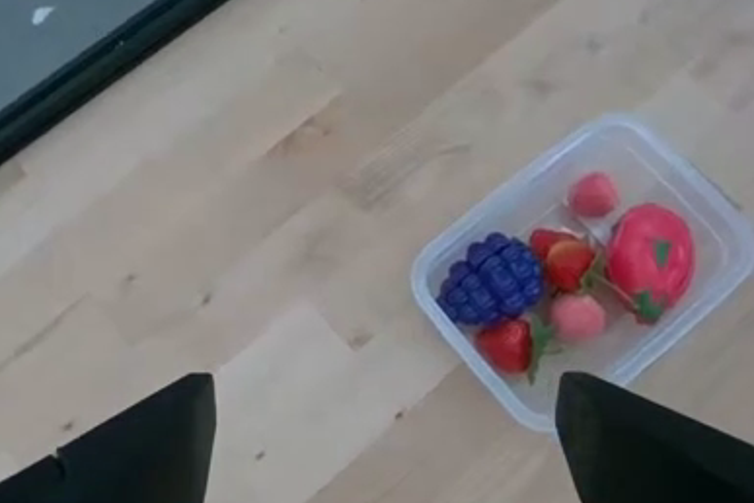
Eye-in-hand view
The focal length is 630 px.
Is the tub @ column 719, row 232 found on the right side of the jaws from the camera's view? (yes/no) yes
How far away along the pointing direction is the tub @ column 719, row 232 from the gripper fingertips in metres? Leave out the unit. 0.270
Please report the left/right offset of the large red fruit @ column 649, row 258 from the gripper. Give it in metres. right: 0.163
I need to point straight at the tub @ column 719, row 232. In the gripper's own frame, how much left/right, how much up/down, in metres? right: 0.220, then down: 0.037
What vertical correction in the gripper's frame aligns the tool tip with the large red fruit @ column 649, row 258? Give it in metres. down: 0.043
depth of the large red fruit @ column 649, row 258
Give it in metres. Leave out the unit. 0.347
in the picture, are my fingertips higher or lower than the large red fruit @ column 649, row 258 lower
